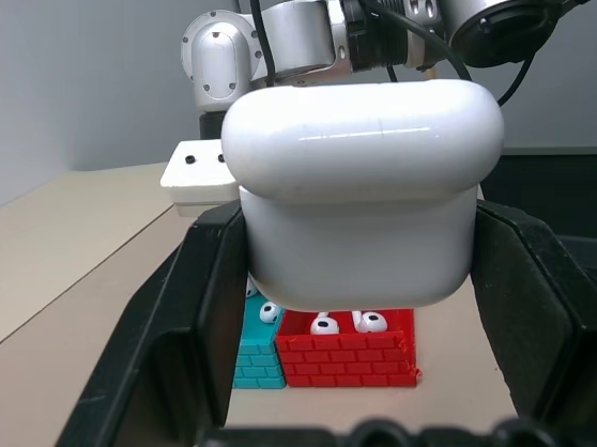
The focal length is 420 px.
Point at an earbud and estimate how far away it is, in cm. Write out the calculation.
Position in the image: (366, 323)
Edge pixels: (353, 321), (385, 321)
Size in the image = 385 - 353 = 32 px
Physical size ≈ 2.0 cm
Distance from the camera = focal length · physical size / size in the image = 420 · 2.0 / 32 = 26.2 cm
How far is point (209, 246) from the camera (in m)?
0.075
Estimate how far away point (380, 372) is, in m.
0.220
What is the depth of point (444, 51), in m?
0.282
